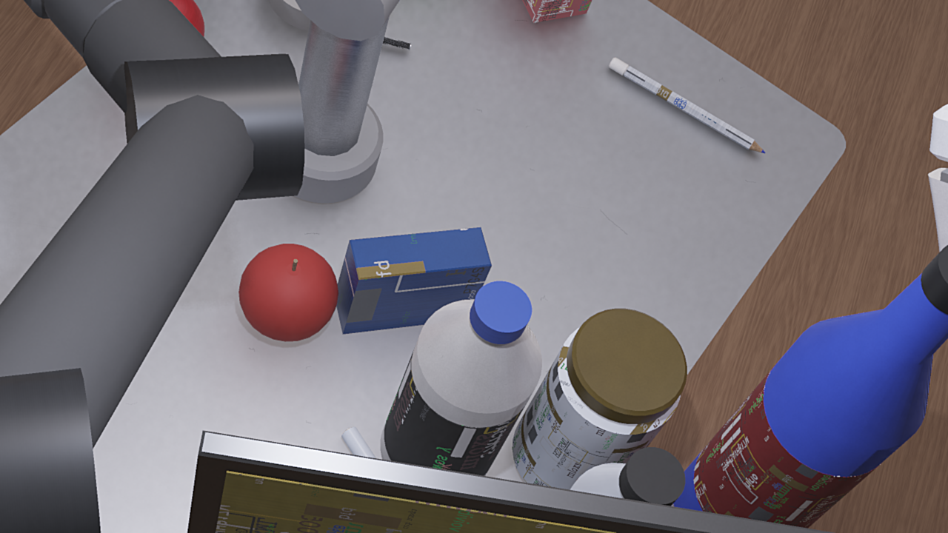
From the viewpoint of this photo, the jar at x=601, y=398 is 78 centimeters away.
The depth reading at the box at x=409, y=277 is 87 centimeters.
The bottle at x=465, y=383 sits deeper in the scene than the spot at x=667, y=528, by 32 centimeters.
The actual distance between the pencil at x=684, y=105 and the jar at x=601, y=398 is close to 35 centimeters.
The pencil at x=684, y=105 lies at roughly 107 centimeters from the camera.
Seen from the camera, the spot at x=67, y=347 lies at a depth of 45 centimeters.
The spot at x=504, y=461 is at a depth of 90 centimeters.
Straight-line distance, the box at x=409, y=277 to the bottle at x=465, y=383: 13 centimeters.
